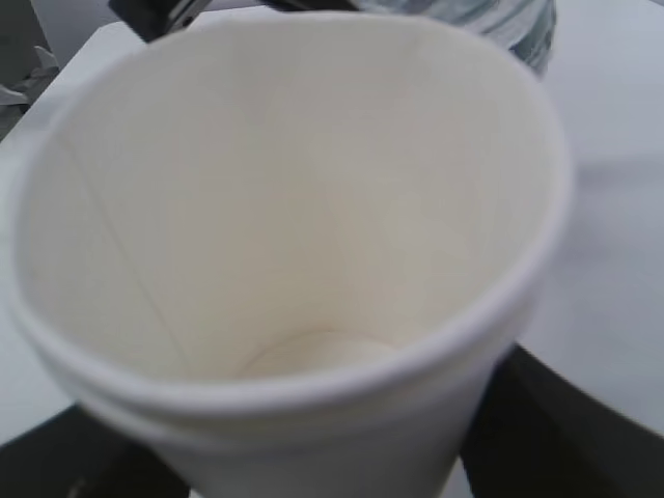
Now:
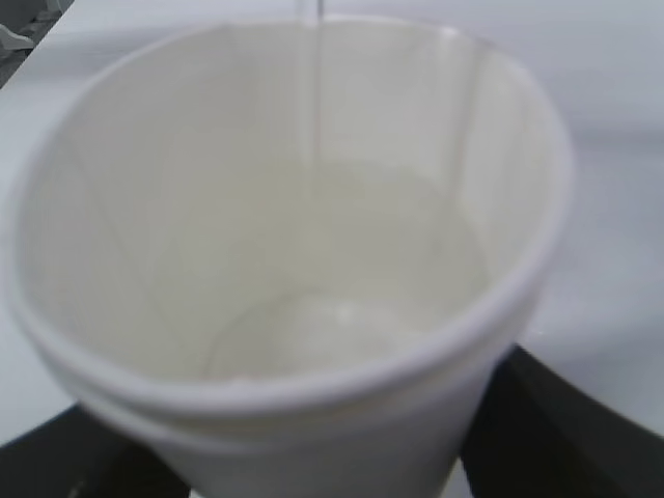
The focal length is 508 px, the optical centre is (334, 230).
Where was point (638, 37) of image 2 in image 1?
[582, 84]
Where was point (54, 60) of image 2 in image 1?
[54, 112]
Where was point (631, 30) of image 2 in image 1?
[576, 78]
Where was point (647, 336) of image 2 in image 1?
[574, 335]
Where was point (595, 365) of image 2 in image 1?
hidden
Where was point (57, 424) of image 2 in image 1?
on the gripper
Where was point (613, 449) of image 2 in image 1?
on the gripper
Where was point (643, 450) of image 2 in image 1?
on the gripper
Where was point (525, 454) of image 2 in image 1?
on the gripper
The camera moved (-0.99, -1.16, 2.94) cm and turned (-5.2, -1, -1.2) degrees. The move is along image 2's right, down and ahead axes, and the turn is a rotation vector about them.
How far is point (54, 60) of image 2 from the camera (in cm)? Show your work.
In image 1: (54, 112)
Lens distortion: small
With the camera's turn undone = (54, 112) rotated by (5.2, 1, 1.2) degrees = (61, 58)
Parallax in x = 61 - 54 = 7 px, too small to triangulate
Estimated depth: about 43.5 cm
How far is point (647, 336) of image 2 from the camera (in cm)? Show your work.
In image 1: (574, 335)
Lens distortion: small
With the camera's turn undone = (574, 335) rotated by (5.2, 1, 1.2) degrees = (579, 293)
Parallax in x = 579 - 647 = -68 px
Pixels from centre = 579 - 334 = 245 px
Depth = (focal length * move right - pixels from centre * move ahead) / parallax = (508 * (-0.99) - 245 * 2.94) / (-68) = (-502.92 - 720.3) / (-68) = -1223.22 / (-68) = 18.0 cm
